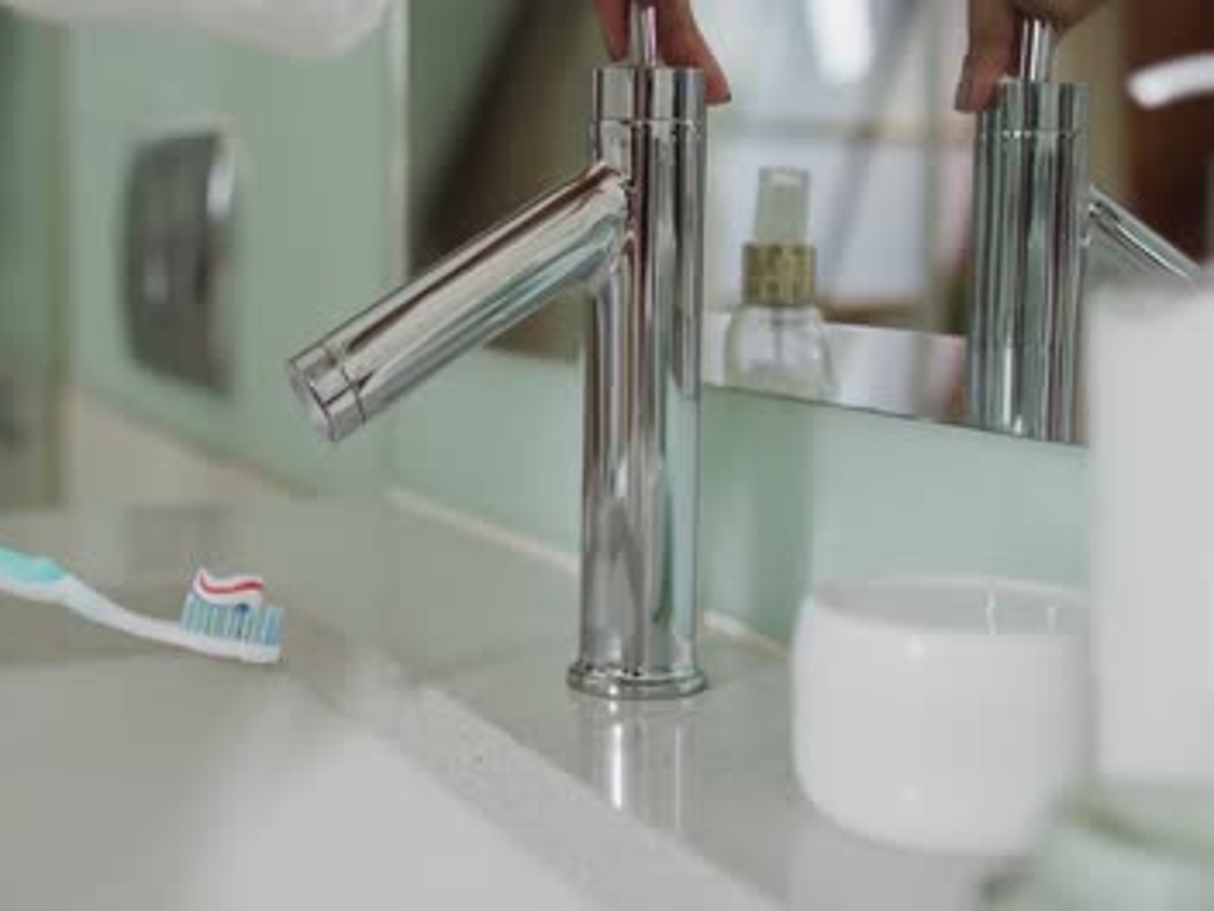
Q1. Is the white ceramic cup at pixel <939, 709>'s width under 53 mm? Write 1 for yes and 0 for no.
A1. 0

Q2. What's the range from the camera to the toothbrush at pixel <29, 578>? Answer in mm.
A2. about 739 mm

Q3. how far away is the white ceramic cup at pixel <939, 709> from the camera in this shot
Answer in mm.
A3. about 633 mm

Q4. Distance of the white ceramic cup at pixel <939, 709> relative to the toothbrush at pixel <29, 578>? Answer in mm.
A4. about 256 mm

